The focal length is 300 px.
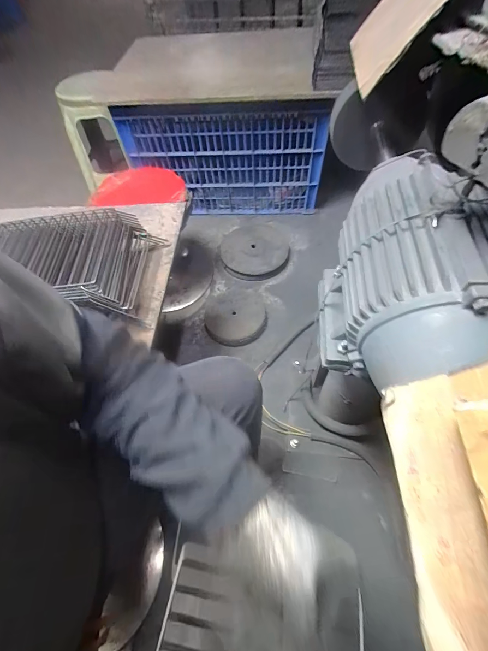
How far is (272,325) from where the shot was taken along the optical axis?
1118mm

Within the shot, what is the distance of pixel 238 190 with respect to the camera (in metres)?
1.393

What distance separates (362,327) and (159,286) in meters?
0.383

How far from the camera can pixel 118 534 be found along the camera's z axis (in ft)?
1.336

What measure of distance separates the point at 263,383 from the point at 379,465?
402mm

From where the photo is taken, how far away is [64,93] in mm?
1299

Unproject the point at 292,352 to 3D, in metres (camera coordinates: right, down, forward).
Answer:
(0.163, 0.091, 1.031)

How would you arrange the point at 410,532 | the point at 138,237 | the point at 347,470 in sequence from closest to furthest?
1. the point at 410,532
2. the point at 138,237
3. the point at 347,470

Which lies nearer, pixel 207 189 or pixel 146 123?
pixel 146 123

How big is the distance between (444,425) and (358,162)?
796 millimetres

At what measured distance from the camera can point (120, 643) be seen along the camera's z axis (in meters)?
0.682

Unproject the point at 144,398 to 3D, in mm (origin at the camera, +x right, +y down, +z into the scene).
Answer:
(-100, 73, 307)

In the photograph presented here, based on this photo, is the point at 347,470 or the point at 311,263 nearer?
the point at 347,470

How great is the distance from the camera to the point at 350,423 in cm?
84.8

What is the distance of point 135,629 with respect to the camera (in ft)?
2.278

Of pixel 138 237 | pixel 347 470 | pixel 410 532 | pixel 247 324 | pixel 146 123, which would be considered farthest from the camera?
pixel 146 123

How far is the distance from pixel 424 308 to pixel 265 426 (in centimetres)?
68.4

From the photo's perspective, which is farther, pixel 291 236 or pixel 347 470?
pixel 291 236

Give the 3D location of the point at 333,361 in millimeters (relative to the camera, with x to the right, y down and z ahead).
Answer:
(142, 57, 485)

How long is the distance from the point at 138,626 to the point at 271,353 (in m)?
0.763

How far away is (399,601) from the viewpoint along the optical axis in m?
0.710

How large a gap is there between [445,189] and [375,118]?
0.481m

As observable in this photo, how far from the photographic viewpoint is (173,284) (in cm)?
120.2
